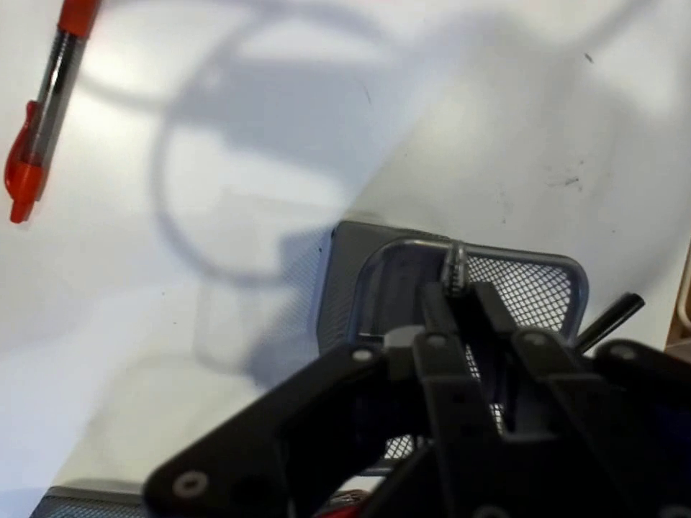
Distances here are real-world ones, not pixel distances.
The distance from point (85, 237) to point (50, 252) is 17 mm.
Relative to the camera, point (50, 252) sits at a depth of 259 mm.
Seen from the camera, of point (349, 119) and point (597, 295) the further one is point (597, 295).
